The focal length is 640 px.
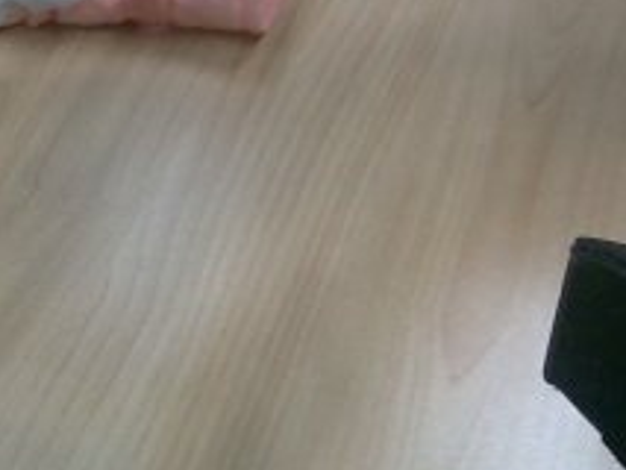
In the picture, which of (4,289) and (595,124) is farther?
(595,124)

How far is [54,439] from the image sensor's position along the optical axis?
0.206 metres

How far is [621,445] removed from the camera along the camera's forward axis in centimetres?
8.6

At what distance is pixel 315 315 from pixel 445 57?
5.50 inches

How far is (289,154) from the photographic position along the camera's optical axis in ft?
0.886

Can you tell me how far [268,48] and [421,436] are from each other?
18.0cm

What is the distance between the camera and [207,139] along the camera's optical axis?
0.271 metres

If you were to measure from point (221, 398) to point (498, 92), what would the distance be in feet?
0.583

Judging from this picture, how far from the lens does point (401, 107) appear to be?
11.28 inches

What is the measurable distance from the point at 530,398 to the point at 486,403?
15 millimetres

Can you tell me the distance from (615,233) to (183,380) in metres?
0.172

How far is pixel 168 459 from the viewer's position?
0.680 feet

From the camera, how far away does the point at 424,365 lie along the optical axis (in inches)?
9.16

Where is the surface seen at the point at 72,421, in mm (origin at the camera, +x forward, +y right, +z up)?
(209, -83, -65)

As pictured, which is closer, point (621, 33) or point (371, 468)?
point (371, 468)

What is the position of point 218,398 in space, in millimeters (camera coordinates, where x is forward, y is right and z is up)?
(219, -33, -57)

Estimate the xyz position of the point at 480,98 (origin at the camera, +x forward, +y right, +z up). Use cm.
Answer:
(29.3, 7.0, 5.9)

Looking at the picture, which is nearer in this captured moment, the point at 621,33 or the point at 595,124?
the point at 595,124

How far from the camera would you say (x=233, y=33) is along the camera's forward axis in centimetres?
30.1

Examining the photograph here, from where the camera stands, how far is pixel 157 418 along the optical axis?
213 mm

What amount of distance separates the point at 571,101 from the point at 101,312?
215mm

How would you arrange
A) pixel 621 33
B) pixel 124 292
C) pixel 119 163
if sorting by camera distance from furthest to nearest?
pixel 621 33 → pixel 119 163 → pixel 124 292

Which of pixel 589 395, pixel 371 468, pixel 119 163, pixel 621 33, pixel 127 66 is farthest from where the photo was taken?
pixel 621 33
